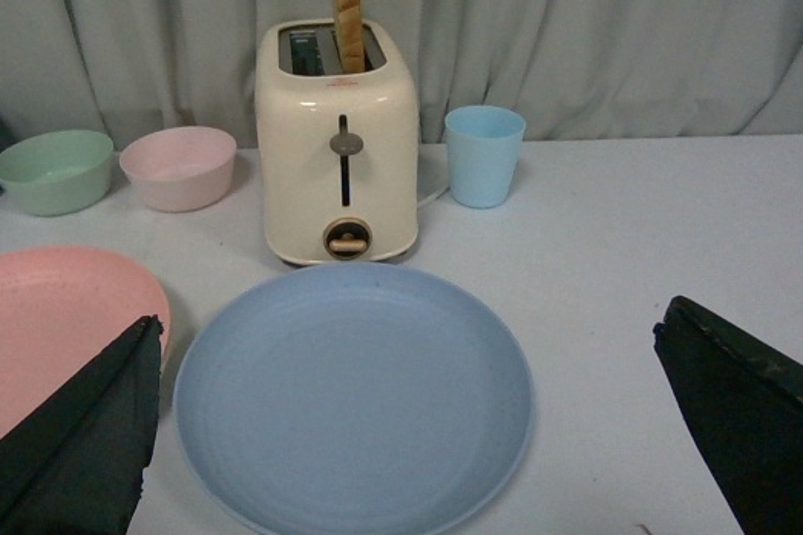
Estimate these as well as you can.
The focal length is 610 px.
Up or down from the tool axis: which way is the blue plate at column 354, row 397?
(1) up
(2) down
(2) down
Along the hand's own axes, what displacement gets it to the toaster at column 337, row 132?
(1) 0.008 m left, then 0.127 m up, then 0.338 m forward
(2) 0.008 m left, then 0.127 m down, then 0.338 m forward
(2) 0.008 m left, then 0.127 m down, then 0.338 m forward
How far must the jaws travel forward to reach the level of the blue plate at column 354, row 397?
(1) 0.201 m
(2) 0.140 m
(1) 0.201 m
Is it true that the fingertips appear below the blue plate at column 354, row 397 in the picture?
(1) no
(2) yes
(1) no
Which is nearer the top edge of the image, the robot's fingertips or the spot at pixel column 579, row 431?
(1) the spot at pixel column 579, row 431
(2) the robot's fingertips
(2) the robot's fingertips
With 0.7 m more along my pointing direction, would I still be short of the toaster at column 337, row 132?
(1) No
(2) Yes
(1) No
